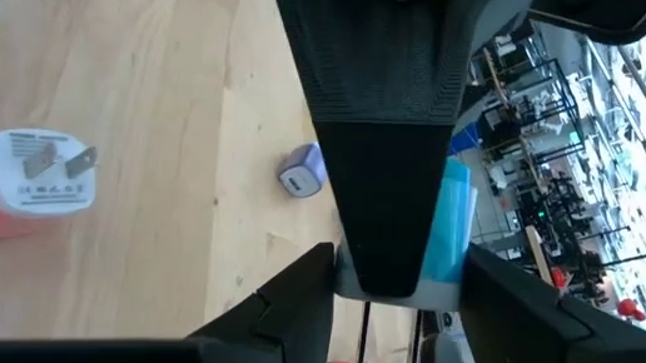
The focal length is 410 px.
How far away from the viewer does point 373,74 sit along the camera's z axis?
6.8 cm

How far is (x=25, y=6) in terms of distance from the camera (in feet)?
0.651

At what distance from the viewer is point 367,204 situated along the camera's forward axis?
79 mm

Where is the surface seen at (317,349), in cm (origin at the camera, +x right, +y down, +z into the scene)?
(-0.1, 3.4, 8.2)

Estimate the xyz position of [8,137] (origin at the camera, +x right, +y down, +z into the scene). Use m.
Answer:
(-0.106, -0.015, 0.145)

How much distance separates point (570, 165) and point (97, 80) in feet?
15.924

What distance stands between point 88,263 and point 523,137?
4.932 m

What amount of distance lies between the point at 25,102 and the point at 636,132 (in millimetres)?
4941

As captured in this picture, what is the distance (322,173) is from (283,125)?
0.212 ft

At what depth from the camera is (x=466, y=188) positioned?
0.094 metres

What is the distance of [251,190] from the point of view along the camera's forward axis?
0.287 meters

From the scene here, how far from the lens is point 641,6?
116 mm

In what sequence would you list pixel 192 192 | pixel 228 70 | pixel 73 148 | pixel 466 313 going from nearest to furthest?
pixel 466 313
pixel 73 148
pixel 192 192
pixel 228 70

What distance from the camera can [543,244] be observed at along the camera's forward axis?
233.8 cm

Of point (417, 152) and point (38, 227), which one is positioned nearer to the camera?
point (417, 152)

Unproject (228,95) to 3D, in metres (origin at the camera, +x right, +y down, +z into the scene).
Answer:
(-0.068, -0.062, 0.302)

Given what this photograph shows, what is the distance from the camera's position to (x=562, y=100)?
4.235 meters

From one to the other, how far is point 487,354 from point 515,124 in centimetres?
497.0

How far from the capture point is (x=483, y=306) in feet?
0.272

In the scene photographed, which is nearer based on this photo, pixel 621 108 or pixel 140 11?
pixel 140 11

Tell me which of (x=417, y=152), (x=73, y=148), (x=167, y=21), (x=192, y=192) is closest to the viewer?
(x=417, y=152)

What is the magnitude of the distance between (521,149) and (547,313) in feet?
16.266

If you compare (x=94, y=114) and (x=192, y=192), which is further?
(x=192, y=192)
